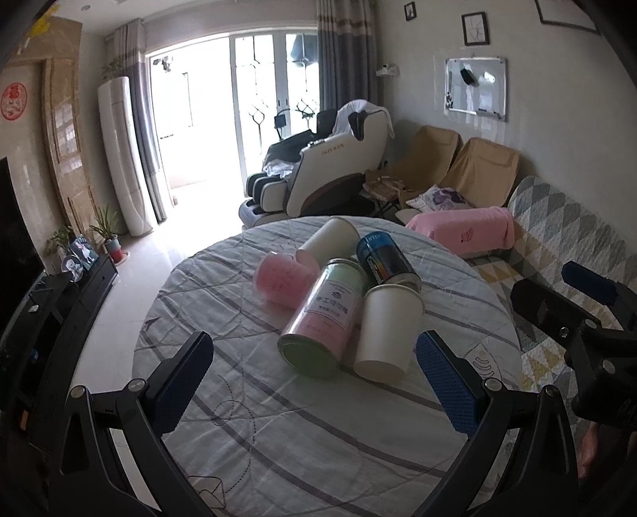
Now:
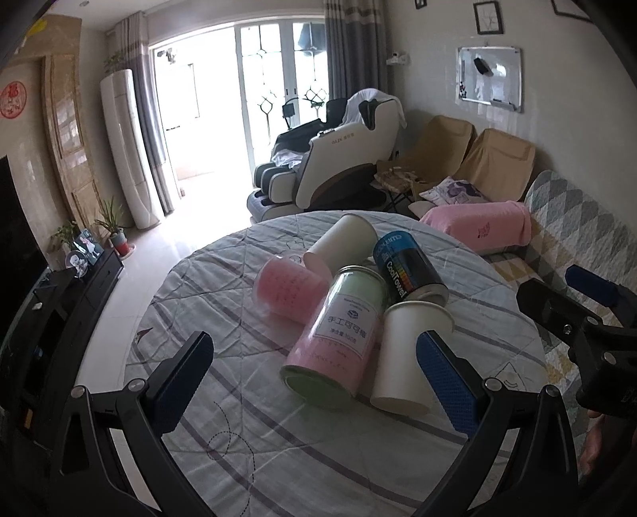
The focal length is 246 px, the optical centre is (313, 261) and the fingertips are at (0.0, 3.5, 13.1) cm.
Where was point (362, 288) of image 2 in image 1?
[344, 276]
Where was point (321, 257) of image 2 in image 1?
[310, 253]
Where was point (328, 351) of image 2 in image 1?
[316, 322]
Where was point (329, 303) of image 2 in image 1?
[317, 288]
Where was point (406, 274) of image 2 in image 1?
[383, 266]
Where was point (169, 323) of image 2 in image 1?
[176, 312]
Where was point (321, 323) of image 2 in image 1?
[310, 303]
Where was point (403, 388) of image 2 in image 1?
[380, 353]
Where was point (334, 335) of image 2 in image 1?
[321, 310]
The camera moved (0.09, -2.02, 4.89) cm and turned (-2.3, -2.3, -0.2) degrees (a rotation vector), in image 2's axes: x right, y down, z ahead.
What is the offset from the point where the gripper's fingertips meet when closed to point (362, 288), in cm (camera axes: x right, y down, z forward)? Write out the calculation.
Same point in image 1: (344, 276)
Lens distortion: small
Without the rotation = (344, 276) rotated by (2.3, 2.3, 0.2) degrees = (354, 266)
Parallax in y = 266 − 288 = -22 px
Pixels from centre = 266 − 261 = 5 px
Depth = (focal length × move down − pixels from centre × move ahead) / parallax = (246 × (-2.02) − 5 × 4.89) / (-22) = (-496.92 − 24.45) / (-22) = -521.37 / (-22) = 23.7 cm
Right of the camera = (x − centre x) × depth / focal length = (362 − 313) × 23.7 / 246 = 4.7 cm
Down from the camera = (y − centre y) × depth / focal length = (288 − 261) × 23.7 / 246 = 2.6 cm
From the fingertips = (right, down, depth) − fingertips = (4.7, 2.6, 23.7) − (0.0, 3.5, 13.1) = (4.7, -0.9, 10.6) cm
If I closed now, would that point be between the fingertips? no
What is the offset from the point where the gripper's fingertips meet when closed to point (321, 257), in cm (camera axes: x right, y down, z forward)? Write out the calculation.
Same point in image 1: (310, 253)
Lens distortion: small
Without the rotation = (310, 253) rotated by (2.3, 2.3, 0.2) degrees = (320, 243)
Parallax in y = 243 − 257 = -14 px
Pixels from centre = 243 − 261 = -18 px
Depth = (focal length × move down − pixels from centre × move ahead) / parallax = (246 × (-2.02) − (-18) × 4.89) / (-14) = (-496.92 − (-88.02)) / (-14) = -408.9 / (-14) = 29.2 cm
Right of the camera = (x − centre x) × depth / focal length = (321 − 313) × 29.2 / 246 = 0.9 cm
Down from the camera = (y − centre y) × depth / focal length = (257 − 261) × 29.2 / 246 = -0.5 cm
From the fingertips = (right, down, depth) − fingertips = (0.9, -0.5, 29.2) − (0.0, 3.5, 13.1) = (0.9, -4.0, 16.1) cm
If I closed now, would that point be between the fingertips? no
